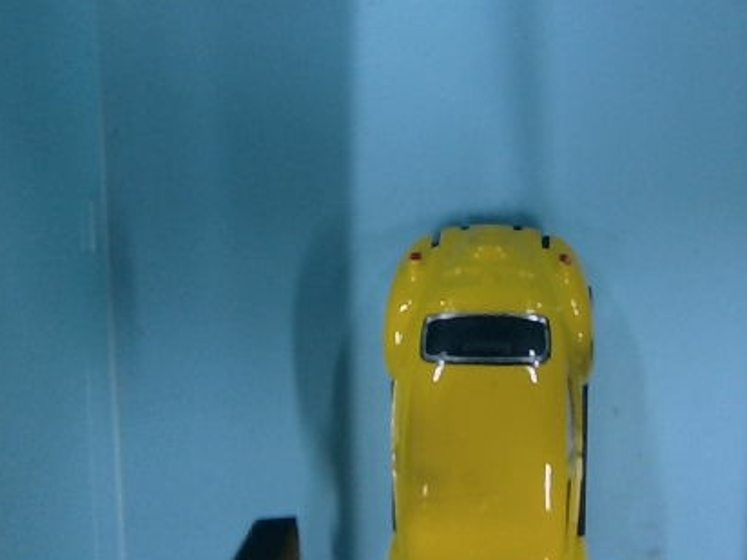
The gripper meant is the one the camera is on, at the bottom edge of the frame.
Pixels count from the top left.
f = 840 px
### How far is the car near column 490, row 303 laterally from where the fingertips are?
left 0.012 m

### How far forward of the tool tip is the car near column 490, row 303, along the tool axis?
0.020 m

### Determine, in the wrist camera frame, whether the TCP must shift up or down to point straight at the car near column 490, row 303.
up

